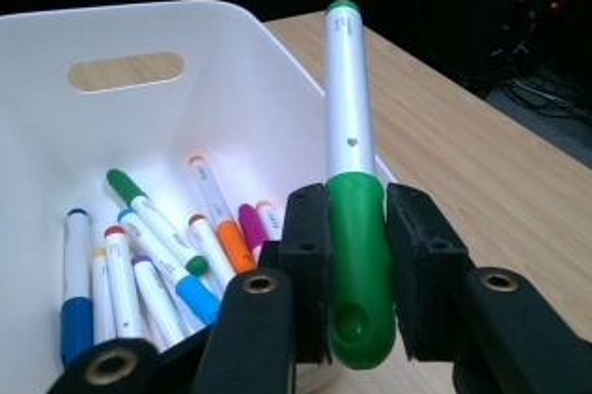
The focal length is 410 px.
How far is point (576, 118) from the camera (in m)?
1.77
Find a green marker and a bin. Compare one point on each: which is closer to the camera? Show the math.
Green marker: at (352, 197), depth ≈ 10.4 cm
Bin: at (10, 142), depth ≈ 26.7 cm
Compare the depths: 10.4 < 26.7
Answer: green marker
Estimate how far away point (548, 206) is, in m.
0.40
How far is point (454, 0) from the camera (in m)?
1.50
